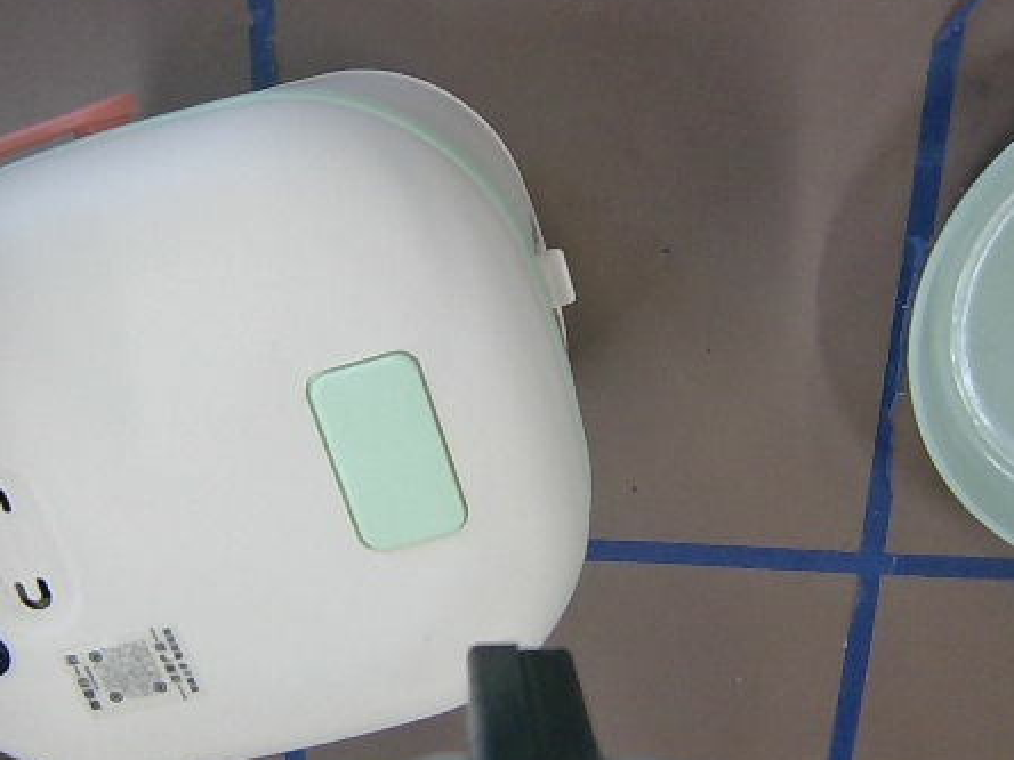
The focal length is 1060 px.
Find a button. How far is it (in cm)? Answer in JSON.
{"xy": [382, 450], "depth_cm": 23.3}
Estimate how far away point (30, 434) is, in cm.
23.7
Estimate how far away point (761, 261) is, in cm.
39.8
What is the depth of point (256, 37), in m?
0.390
